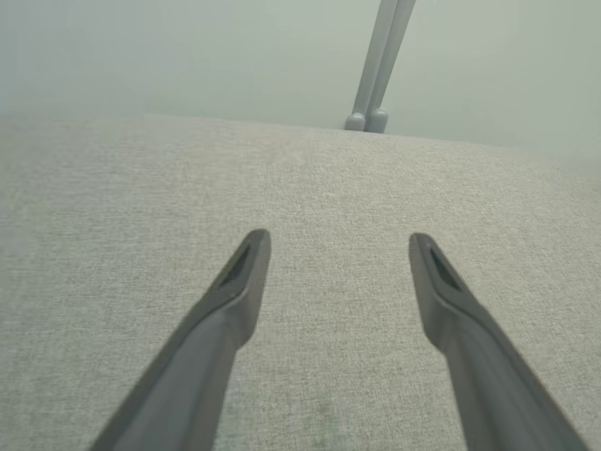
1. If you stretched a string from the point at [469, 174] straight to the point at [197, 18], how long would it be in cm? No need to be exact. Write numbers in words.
forty-five centimetres
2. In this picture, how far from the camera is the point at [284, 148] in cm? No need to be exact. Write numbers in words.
thirty-four centimetres
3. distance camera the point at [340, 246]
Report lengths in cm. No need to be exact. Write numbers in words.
twenty-five centimetres
